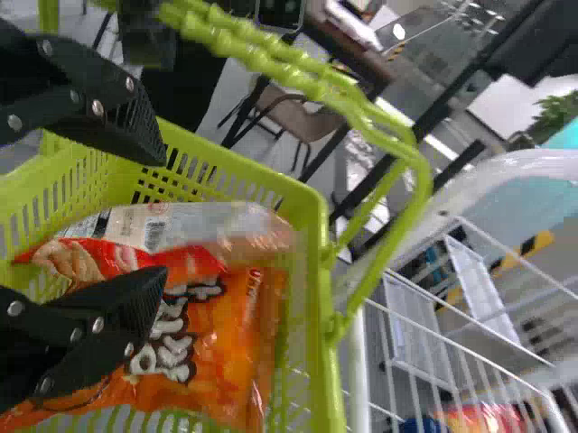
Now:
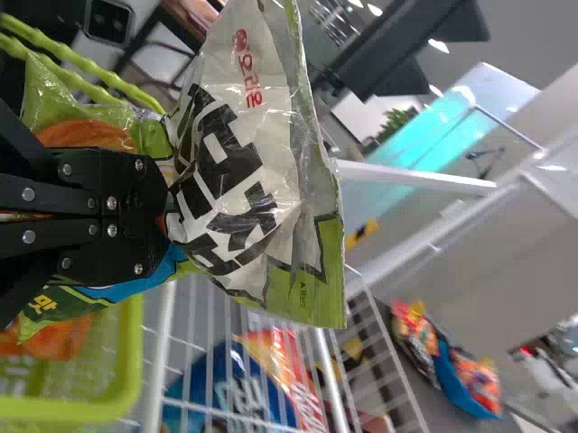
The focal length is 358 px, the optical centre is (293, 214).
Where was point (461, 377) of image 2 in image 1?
out of view
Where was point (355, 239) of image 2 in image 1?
[521, 254]
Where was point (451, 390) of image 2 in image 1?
out of view
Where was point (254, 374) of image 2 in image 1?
out of view
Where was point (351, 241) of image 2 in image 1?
[515, 257]
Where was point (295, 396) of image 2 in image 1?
out of view
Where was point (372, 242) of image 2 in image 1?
[546, 258]
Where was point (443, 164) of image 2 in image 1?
out of view
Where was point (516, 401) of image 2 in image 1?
out of view
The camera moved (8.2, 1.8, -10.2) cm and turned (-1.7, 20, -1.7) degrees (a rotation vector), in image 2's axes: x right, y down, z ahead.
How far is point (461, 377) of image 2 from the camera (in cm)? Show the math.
Same point in image 1: out of view, so can't triangulate
Depth ≈ 126.7 cm
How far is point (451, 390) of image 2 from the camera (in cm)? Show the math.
Same point in image 1: out of view, so can't triangulate
Depth ≈ 124.2 cm
